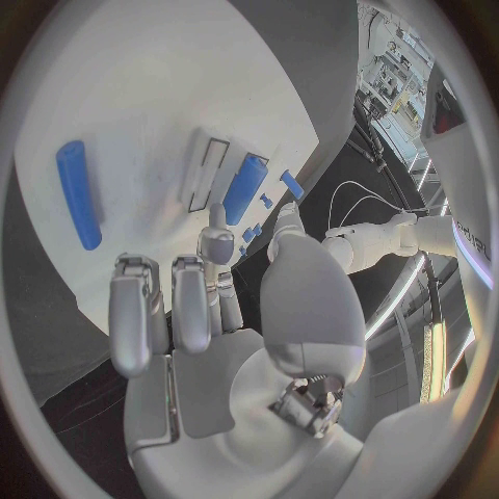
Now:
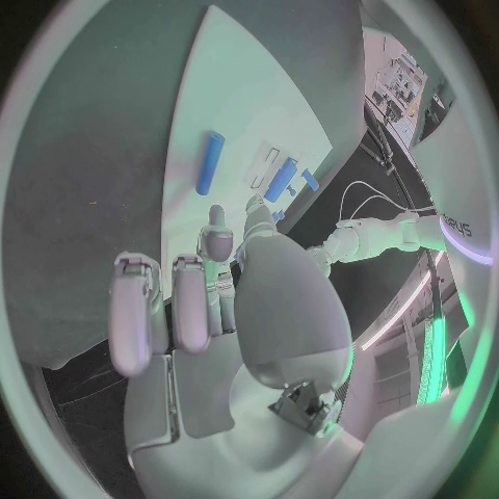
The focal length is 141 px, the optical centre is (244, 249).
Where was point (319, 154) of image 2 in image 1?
[303, 151]
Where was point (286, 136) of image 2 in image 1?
[245, 120]
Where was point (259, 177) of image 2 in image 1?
[200, 192]
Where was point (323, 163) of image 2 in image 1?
[308, 163]
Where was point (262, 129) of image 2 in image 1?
[186, 107]
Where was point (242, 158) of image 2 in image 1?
[158, 167]
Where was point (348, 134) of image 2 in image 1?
[337, 128]
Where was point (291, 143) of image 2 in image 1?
[257, 133]
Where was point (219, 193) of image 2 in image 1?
[137, 230]
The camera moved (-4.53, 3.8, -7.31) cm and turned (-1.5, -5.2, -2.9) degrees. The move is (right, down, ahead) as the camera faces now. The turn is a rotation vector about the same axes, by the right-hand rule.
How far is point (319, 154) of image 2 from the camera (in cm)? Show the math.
Same point in image 1: (303, 151)
Lens distortion: too large to triangulate
Depth ~ 28.3 cm
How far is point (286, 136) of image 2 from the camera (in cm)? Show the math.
Same point in image 1: (245, 120)
Lens distortion: too large to triangulate
Depth ~ 17.0 cm
